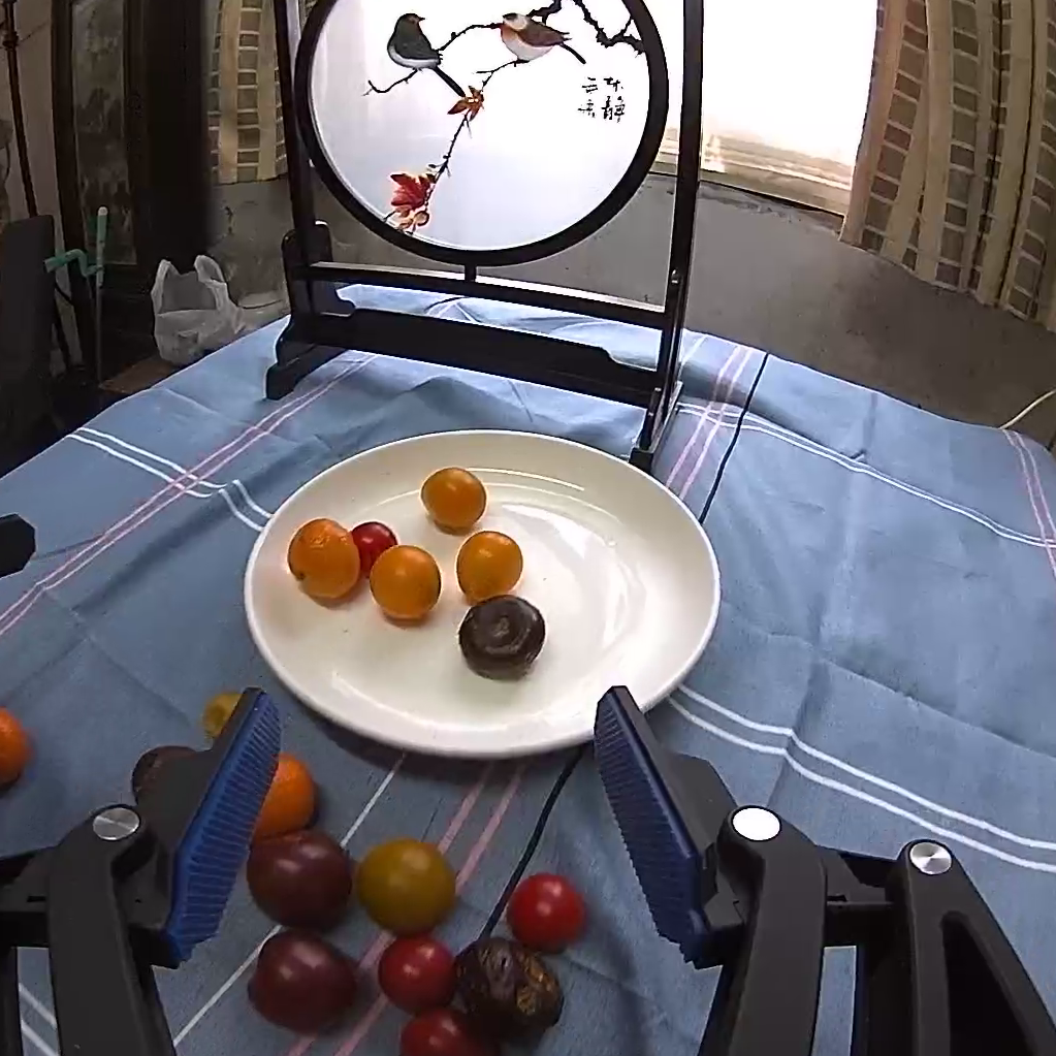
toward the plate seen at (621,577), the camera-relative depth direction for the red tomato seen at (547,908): farther
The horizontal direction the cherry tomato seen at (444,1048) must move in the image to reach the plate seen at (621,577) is right.
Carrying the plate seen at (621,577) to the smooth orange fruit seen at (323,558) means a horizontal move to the left in the frame.
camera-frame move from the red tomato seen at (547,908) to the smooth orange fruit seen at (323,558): 10.1 cm left, 12.4 cm up and 13.3 cm forward
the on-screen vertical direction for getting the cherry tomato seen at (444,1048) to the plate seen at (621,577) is up
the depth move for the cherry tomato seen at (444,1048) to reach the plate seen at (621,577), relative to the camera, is farther
